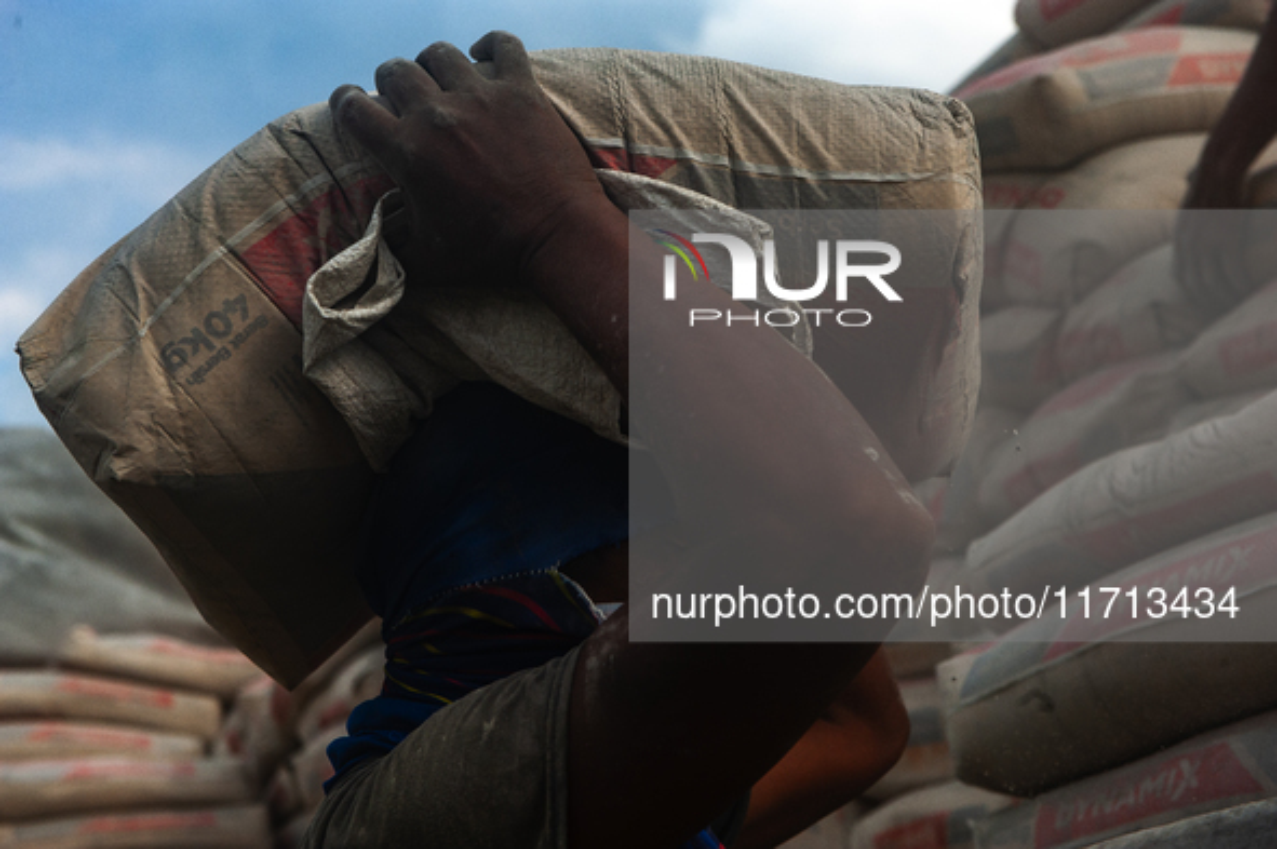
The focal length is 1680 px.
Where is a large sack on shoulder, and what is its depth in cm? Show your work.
Pixel: (305, 199)
Endpoints: (72, 452), (960, 109)
Span in pixels = sqrt((960 - 72)^2 + (452 - 109)^2) = 952 px
True span ≈ 56.0 cm
Depth = focal length * true span / span in pixels = 1680 * 56.0 / 952 = 98.8 cm
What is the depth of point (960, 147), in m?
1.019
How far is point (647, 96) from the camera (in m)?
0.991
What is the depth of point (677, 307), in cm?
85.8
